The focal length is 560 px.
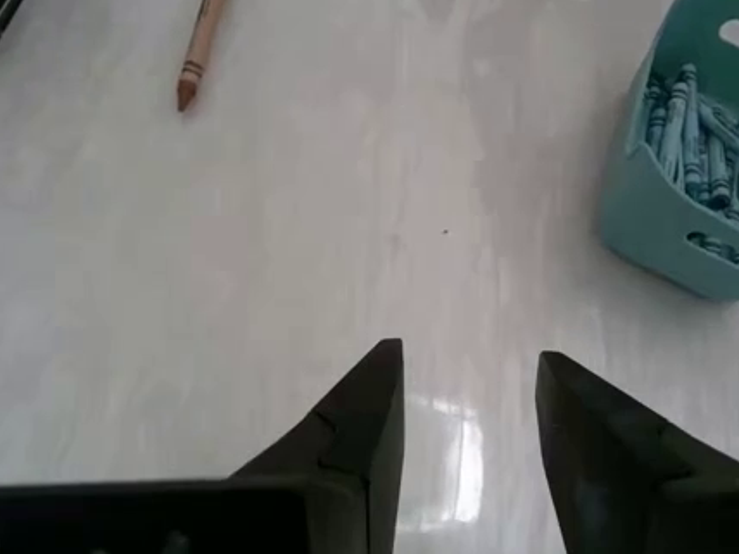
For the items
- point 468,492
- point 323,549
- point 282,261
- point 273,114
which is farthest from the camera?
point 273,114

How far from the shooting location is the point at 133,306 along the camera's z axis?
212 mm

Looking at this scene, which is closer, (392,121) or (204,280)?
(204,280)

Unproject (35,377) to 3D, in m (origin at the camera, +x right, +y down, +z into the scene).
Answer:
(-0.112, 0.034, 0.196)

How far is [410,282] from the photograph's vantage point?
23.5cm

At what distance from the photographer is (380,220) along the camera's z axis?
9.71 inches

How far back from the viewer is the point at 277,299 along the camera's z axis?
222 millimetres

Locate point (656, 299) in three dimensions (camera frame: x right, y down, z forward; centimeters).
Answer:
(13.7, 1.1, 25.2)

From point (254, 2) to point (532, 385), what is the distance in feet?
0.775

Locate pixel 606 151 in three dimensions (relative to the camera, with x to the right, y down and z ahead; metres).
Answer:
(0.129, -0.069, 0.290)

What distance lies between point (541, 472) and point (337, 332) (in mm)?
95

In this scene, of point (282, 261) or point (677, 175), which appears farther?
point (677, 175)

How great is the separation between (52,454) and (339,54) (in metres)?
0.217

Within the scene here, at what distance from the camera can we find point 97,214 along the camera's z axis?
0.743 ft

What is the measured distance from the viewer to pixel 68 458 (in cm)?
18.6

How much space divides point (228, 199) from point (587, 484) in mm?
196

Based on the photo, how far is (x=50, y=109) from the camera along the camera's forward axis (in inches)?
9.63

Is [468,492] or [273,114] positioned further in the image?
[273,114]

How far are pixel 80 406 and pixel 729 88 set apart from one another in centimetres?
36.1

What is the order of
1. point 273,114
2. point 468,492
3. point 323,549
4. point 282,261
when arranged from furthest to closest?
point 273,114
point 282,261
point 468,492
point 323,549

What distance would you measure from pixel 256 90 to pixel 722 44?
0.253m

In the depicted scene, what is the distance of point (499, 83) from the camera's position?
0.299m

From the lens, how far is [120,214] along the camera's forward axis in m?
0.228
